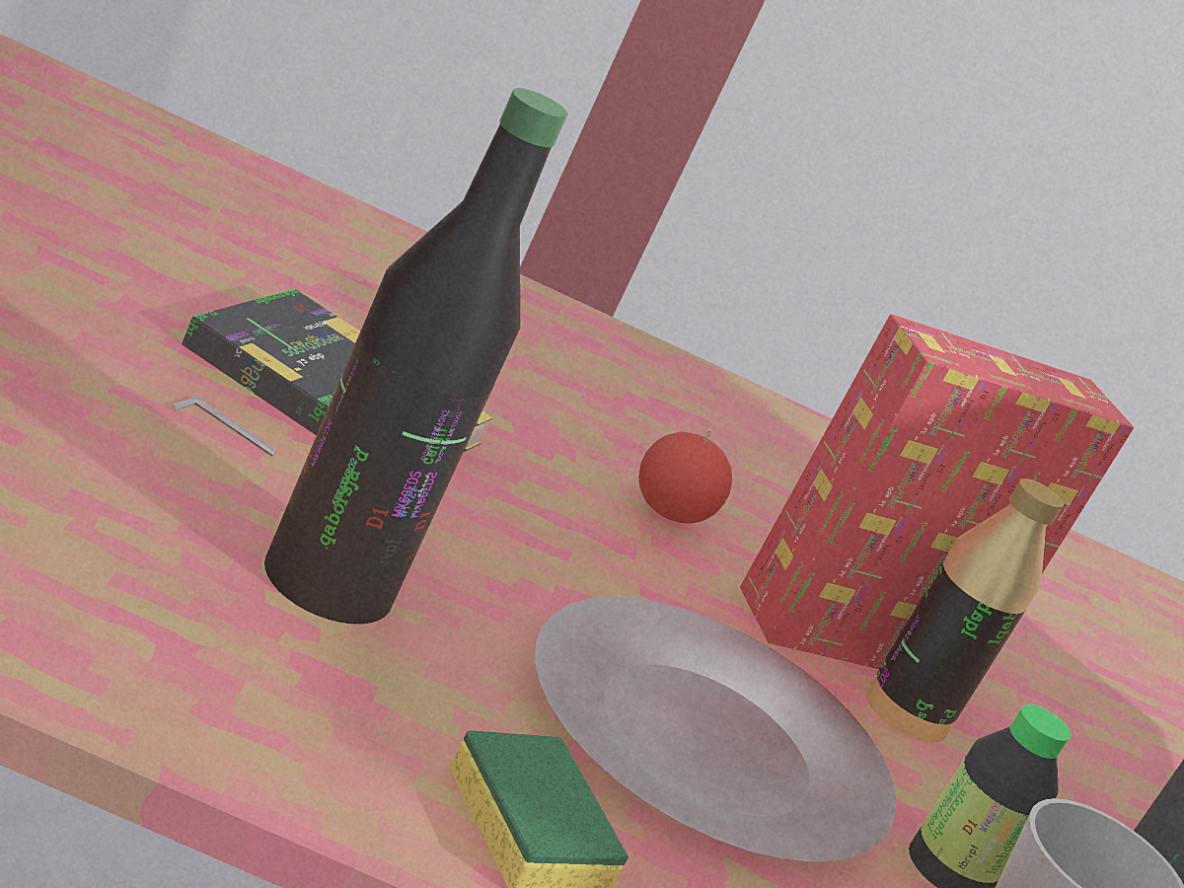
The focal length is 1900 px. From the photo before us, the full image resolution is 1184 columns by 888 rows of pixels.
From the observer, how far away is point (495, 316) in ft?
3.178

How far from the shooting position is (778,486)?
145.1cm

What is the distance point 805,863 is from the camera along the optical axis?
1027mm

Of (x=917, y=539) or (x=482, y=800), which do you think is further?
(x=917, y=539)

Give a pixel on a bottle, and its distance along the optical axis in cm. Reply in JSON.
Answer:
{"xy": [965, 617], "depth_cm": 116.2}

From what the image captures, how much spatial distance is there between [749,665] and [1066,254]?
242.0 cm

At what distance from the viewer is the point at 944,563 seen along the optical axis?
1.180m

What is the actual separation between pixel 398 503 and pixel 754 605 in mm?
332

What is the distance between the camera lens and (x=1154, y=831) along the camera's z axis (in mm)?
1050

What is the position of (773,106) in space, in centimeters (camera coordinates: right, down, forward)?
(32.4, -60.5, 340.5)

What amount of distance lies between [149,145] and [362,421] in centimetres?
60.8

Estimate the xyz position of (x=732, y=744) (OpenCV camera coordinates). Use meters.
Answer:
(0.081, 0.173, 1.092)

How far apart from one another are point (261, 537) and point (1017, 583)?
452mm

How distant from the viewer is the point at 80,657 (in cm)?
91.6

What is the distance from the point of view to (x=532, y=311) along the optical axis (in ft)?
5.072

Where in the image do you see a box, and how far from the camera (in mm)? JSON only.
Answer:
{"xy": [921, 483], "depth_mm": 1186}

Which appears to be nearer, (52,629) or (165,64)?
(52,629)

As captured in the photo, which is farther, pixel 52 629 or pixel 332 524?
pixel 332 524

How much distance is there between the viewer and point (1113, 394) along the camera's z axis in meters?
3.494
